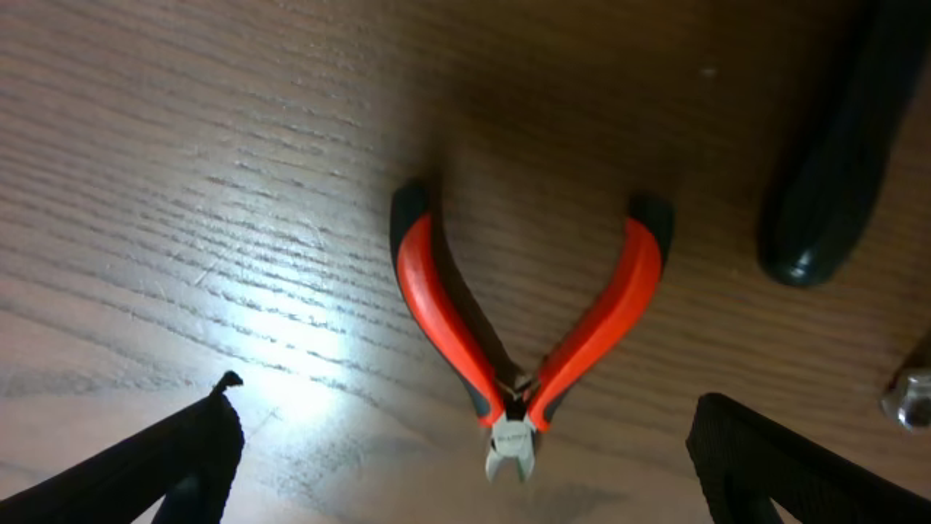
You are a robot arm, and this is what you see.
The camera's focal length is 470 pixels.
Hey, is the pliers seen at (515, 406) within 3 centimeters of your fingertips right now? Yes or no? No
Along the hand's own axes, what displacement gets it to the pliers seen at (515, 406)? Right by 1.8 centimeters, down by 3.7 centimeters and forward by 5.0 centimeters
